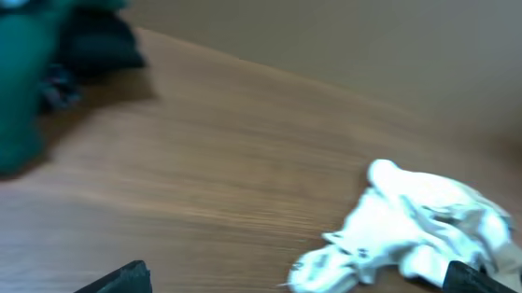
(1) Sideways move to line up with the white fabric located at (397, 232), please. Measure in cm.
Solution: 9.7 right
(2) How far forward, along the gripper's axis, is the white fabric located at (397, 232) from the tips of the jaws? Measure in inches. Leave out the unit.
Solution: 6.7
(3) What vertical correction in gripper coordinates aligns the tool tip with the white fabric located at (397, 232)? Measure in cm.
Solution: 11.7 down
